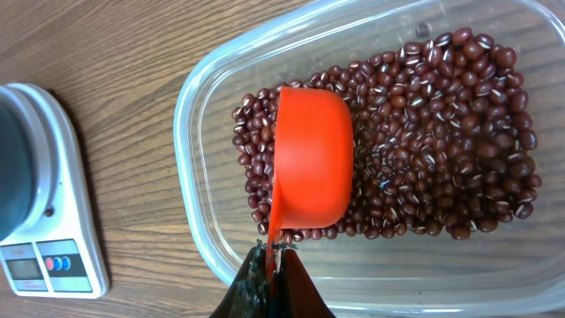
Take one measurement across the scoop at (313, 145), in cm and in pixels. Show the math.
Physical size: about 5.5 cm
Edge pixels: (308, 227), (318, 90)
Apparent size = sqrt((318 - 308)^2 + (227 - 90)^2) = 137 px
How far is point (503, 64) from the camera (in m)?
0.112
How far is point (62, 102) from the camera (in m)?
0.289
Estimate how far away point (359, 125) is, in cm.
14.9
